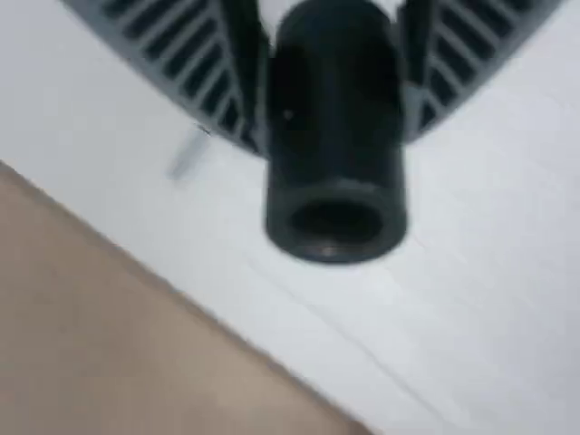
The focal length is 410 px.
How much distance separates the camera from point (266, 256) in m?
0.335

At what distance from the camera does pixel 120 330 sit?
1.032ft

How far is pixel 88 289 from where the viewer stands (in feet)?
1.044

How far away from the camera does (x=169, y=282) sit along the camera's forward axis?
1.064ft

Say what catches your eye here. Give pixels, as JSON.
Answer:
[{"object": "black sleeve", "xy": [335, 172]}]

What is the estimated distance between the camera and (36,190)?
330 millimetres
